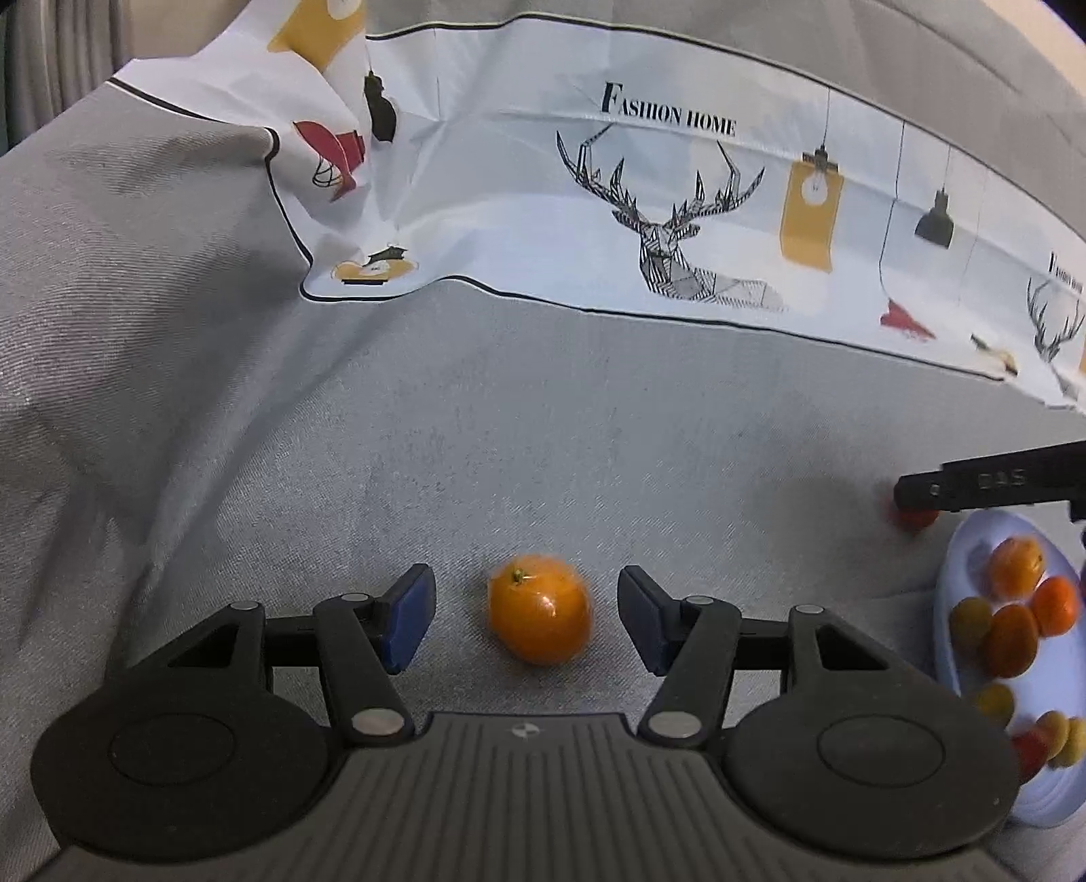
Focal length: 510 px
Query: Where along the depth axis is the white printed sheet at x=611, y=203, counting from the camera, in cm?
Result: 40.3 cm.
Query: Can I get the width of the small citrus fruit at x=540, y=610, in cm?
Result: 3.2 cm.
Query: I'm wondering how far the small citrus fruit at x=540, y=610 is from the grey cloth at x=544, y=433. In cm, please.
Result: 11.7 cm.
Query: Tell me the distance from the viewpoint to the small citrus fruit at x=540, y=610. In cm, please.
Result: 14.3 cm.
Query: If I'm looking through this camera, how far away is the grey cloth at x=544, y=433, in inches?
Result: 9.7 in.
